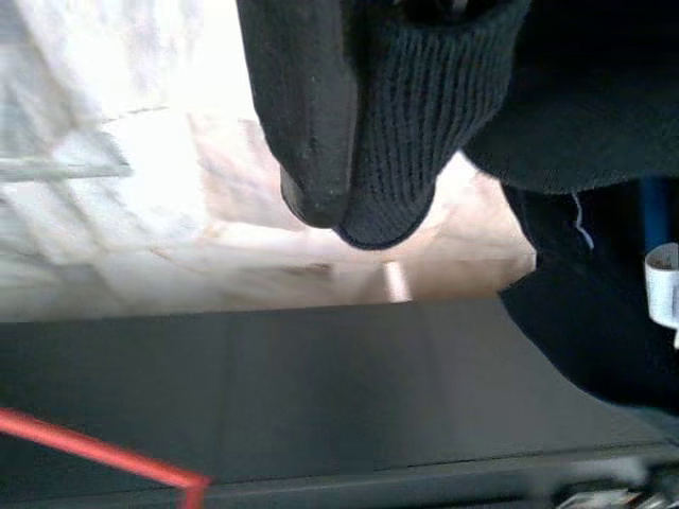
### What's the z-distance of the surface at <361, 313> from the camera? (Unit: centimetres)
Approximately 88.2cm

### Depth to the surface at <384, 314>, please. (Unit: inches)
Approximately 34.7in

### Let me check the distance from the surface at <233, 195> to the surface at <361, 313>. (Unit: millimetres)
Approximately 361mm

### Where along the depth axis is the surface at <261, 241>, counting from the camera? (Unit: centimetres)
Approximately 96.1cm

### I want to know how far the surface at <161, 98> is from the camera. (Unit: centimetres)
Approximately 73.9cm

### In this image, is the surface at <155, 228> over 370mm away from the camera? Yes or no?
Yes

